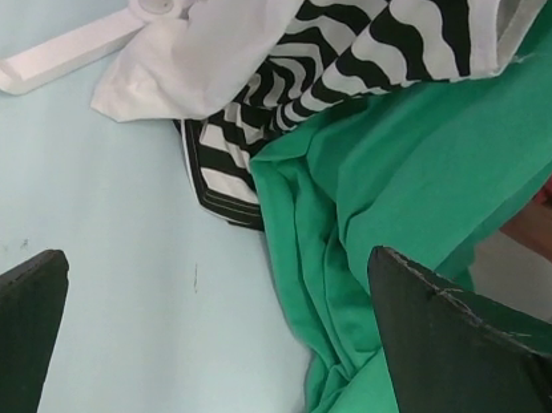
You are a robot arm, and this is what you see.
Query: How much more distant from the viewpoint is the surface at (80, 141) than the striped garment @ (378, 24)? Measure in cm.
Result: 16.5 centimetres.
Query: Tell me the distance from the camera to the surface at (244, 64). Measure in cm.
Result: 37.2 centimetres.
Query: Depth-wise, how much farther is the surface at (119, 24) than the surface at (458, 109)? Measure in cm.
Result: 21.4 centimetres.
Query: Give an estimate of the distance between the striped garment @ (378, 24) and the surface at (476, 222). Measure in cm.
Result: 12.3 centimetres.
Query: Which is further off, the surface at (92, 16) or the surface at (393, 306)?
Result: The surface at (92, 16).
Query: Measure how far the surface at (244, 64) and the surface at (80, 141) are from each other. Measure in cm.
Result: 17.7 centimetres.
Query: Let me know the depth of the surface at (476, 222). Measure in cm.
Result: 30.4 centimetres.
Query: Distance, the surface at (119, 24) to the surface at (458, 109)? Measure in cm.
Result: 36.0 centimetres.
